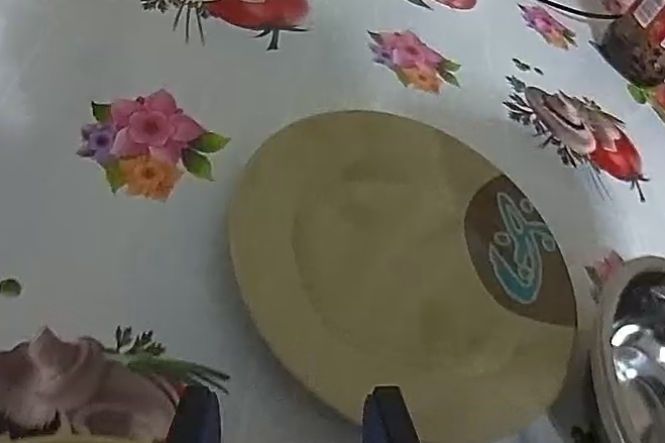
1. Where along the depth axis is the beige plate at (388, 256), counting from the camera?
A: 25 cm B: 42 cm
A
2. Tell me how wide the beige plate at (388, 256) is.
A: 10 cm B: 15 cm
B
